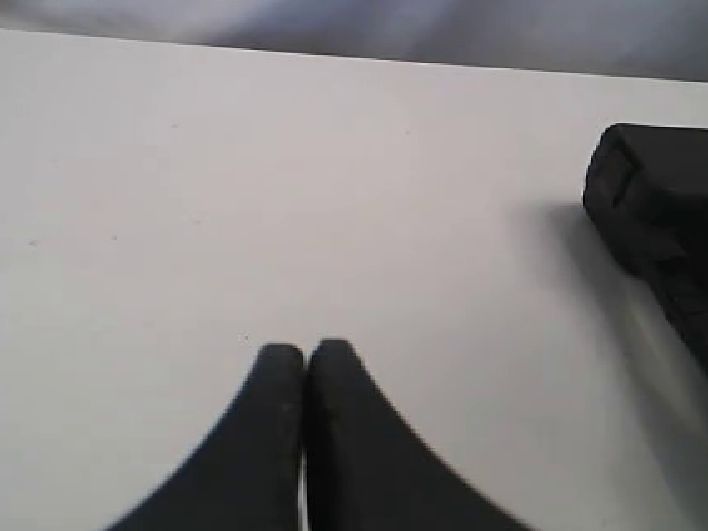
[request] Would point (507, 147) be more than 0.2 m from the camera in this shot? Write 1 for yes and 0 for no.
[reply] 1
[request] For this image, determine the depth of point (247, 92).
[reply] That's 0.606 m.
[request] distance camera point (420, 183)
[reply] Approximately 0.521 m.
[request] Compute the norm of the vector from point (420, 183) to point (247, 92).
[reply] About 0.168 m apart.
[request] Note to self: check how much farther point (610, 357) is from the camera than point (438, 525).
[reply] Approximately 0.334 m.
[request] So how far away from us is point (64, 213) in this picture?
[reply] It's about 0.460 m away.
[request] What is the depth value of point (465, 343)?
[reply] Somewhere near 0.404 m.
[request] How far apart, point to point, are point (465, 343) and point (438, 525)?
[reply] Roughly 0.336 m.
